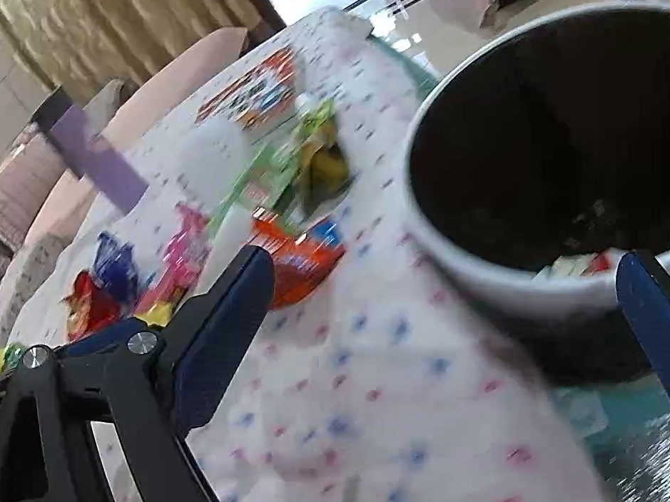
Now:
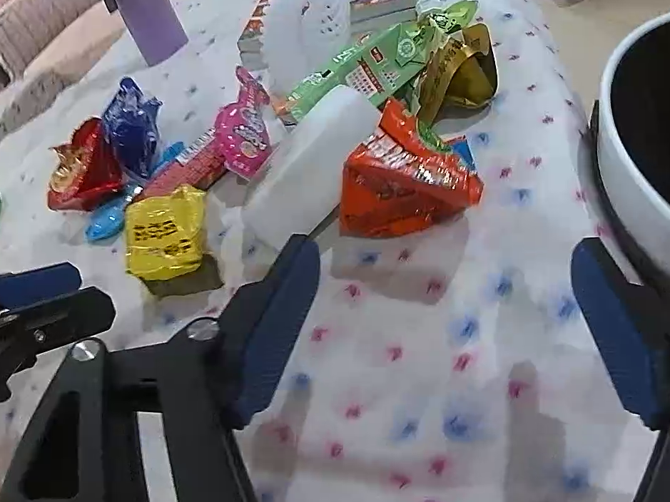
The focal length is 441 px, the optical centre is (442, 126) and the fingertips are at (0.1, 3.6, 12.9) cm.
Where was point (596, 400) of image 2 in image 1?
[428, 393]
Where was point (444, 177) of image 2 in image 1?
[298, 257]
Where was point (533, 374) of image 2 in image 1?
[383, 381]
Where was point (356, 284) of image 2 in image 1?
[274, 342]
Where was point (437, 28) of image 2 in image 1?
[302, 133]
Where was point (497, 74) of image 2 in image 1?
[348, 157]
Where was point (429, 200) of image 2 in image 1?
[296, 276]
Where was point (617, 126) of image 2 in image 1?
[412, 187]
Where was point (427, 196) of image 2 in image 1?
[292, 274]
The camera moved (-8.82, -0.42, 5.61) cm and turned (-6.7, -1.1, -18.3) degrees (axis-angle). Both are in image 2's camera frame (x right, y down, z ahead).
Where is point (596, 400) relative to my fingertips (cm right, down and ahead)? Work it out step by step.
In image 1: (428, 393)
Lens distortion: too large to triangulate
Depth ≈ 12.1 cm
Right of the camera ≈ 5.2 cm
Down from the camera ≈ 9.2 cm
Offset = (right, down, depth) - fingertips = (5.2, 9.2, 12.1) - (0.1, 3.6, 12.9) = (5.1, 5.6, -0.8) cm
Between the fingers? no
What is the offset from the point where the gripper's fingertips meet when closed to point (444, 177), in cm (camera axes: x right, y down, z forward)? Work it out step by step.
In image 1: (298, 257)
Lens distortion: too large to triangulate
Depth ≈ 17.4 cm
Right of the camera = (x - centre x) · depth / focal length = (444 - 442) · 17.4 / 441 = 0.1 cm
Down from the camera = (y - centre y) · depth / focal length = (177 - 126) · 17.4 / 441 = 2.0 cm
Offset = (right, down, depth) - fingertips = (0.1, 2.0, 17.4) - (0.1, 3.6, 12.9) = (0.0, -1.6, 4.5) cm
Between the fingers? no
